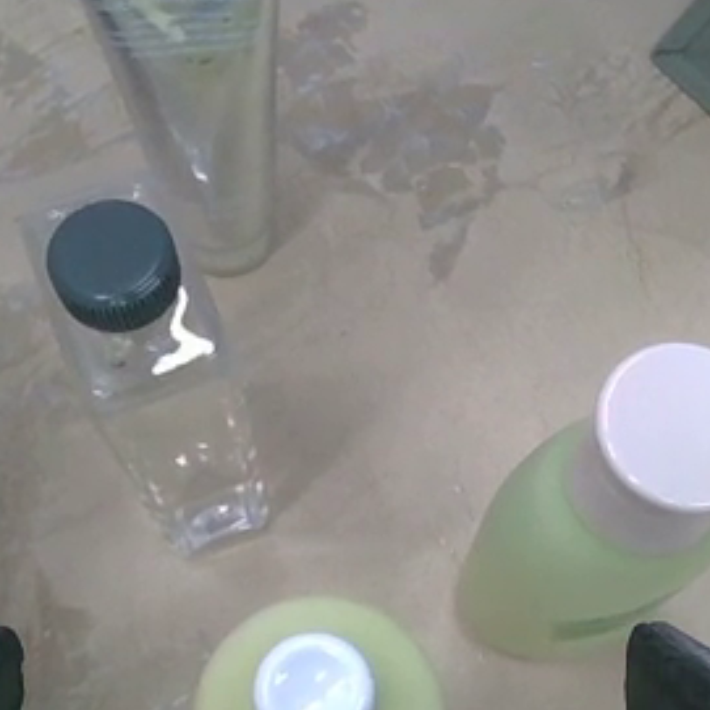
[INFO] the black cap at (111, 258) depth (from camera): 28 cm.
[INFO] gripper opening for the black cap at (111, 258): 3 cm.
